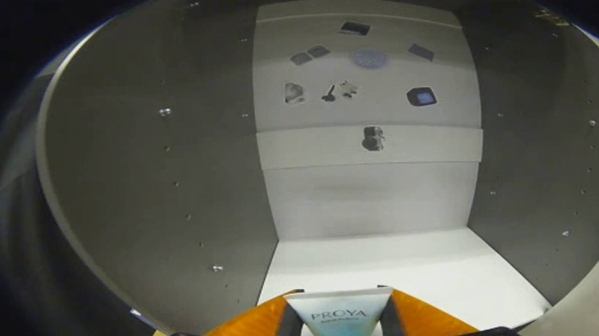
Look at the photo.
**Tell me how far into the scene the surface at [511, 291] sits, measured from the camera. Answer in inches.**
Roughly 6.5 in.

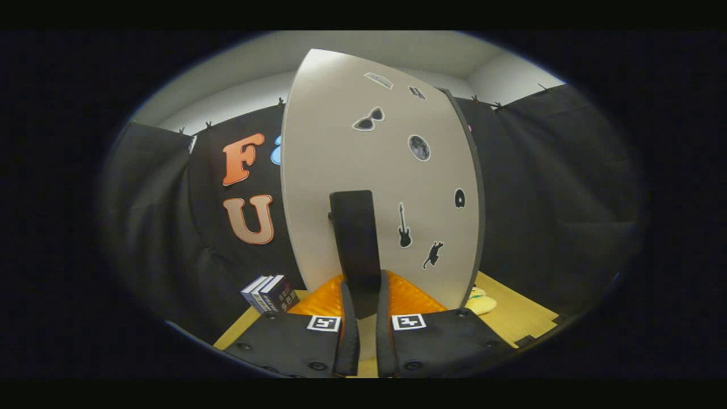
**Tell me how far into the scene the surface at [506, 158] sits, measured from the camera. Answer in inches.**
Roughly 34.5 in.

